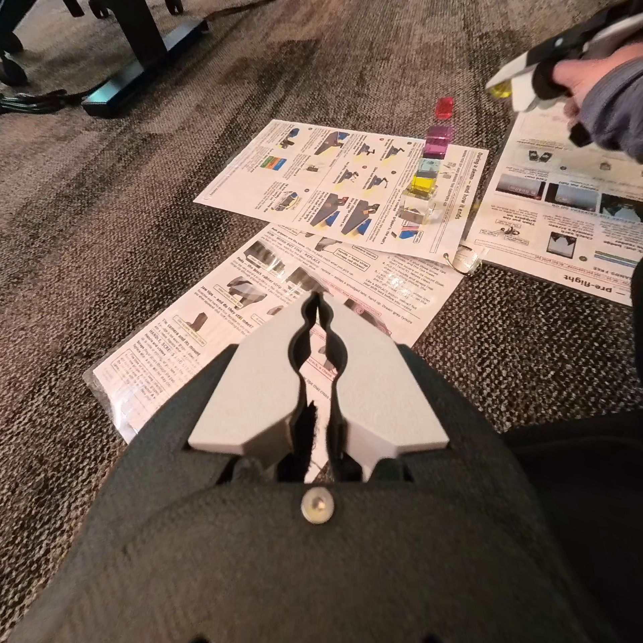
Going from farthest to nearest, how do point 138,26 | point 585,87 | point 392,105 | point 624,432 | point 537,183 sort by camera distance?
point 138,26, point 392,105, point 537,183, point 585,87, point 624,432

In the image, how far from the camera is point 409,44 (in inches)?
27.70

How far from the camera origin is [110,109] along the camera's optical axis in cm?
64.4

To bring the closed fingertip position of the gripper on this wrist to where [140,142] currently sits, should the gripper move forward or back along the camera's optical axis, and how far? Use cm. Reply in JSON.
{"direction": "forward", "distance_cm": 43.8}

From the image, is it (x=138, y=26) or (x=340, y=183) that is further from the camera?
(x=138, y=26)

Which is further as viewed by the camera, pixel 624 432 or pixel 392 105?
pixel 392 105

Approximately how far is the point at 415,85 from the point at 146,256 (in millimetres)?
659

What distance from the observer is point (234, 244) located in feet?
1.348

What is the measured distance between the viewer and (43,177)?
1.831 ft

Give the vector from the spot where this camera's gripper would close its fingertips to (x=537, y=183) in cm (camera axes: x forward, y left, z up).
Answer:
(25.4, -32.5, 19.3)

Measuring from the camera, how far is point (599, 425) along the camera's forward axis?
0.805 feet

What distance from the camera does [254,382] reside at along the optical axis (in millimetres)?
81

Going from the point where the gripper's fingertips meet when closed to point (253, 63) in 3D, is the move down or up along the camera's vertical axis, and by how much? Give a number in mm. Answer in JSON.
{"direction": "up", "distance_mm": 700}

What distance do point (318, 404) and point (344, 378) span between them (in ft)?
0.695

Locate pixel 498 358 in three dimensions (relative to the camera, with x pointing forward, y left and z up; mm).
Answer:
(288, -189, -39)

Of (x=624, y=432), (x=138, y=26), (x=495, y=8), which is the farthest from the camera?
(x=495, y=8)

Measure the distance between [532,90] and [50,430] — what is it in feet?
2.245

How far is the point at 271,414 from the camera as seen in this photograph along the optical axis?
0.071 m

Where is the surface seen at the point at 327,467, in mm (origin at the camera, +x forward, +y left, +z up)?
(253, -5, -137)

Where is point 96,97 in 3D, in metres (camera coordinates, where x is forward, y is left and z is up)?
(0.648, 0.541, 0.538)

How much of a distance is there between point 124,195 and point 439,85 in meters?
0.683

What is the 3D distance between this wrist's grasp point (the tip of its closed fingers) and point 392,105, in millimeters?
617

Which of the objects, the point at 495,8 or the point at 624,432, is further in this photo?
the point at 495,8

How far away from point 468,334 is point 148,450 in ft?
1.043

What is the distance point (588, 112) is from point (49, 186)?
86.5cm

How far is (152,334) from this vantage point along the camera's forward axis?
1.133 ft

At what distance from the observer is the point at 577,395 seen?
26.3 cm
